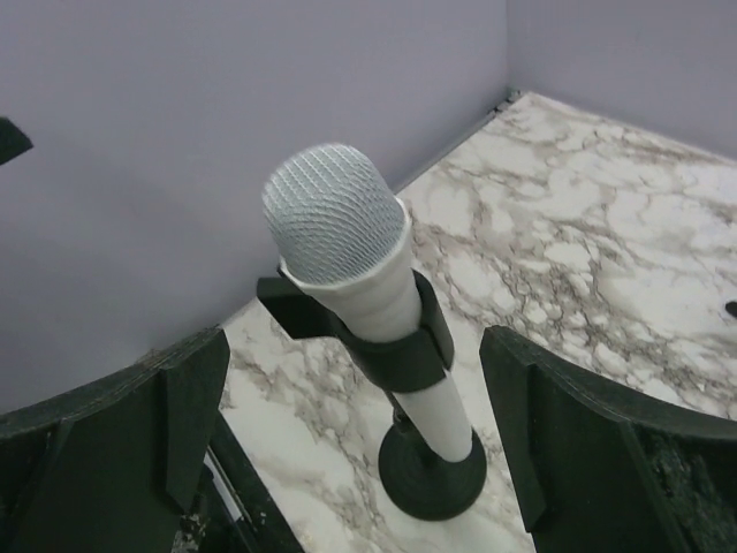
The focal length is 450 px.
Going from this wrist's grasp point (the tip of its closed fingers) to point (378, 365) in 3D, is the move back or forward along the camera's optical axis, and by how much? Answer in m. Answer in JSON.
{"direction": "forward", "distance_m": 0.065}

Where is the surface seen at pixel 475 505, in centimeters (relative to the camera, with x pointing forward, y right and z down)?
(43.2, 10.0, 21.7)

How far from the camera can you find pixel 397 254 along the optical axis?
16.8 cm

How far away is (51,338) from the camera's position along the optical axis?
0.53 meters

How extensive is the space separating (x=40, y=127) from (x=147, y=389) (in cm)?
44.4

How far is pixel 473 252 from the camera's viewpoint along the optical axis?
0.61 m

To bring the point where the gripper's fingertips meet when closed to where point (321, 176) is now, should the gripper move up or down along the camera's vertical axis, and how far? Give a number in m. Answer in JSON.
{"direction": "up", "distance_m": 0.054}

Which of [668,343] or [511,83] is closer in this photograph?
[668,343]

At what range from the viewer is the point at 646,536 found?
2.56 inches

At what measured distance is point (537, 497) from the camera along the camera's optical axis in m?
0.10

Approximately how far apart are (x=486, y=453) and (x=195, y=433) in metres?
0.40

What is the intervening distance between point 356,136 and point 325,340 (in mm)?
298

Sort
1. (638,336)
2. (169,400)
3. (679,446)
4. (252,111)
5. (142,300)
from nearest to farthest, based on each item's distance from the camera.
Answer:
(679,446) < (169,400) < (638,336) < (252,111) < (142,300)

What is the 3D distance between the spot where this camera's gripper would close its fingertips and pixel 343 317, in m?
0.04

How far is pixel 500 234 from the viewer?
2.015ft

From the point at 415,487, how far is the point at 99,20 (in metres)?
0.52

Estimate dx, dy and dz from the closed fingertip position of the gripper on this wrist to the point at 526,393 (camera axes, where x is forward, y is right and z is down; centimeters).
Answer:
(-4.2, 4.3, 0.8)

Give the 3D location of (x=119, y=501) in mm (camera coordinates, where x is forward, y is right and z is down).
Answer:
(86, -48, 43)

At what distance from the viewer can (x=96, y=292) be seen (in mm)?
535

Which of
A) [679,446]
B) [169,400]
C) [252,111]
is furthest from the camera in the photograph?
[252,111]

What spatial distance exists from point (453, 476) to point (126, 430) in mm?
409

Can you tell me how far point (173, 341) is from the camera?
64.6cm

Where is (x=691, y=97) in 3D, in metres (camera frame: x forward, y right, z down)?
(0.591, 0.423, -0.240)

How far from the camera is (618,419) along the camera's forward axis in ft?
0.23

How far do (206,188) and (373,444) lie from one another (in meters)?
0.36

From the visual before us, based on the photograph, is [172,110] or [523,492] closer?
[523,492]

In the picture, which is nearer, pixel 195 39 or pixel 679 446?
pixel 679 446
